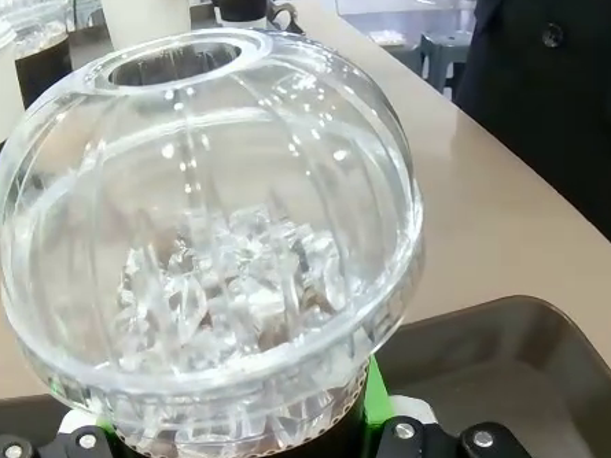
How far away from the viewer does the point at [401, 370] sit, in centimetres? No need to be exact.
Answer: 23
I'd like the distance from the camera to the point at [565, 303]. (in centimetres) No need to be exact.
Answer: 25
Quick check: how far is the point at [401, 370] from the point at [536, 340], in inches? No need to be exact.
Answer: 3
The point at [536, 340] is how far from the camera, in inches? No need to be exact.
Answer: 9
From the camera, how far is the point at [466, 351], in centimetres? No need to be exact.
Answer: 23
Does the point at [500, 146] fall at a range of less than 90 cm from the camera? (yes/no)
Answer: Yes
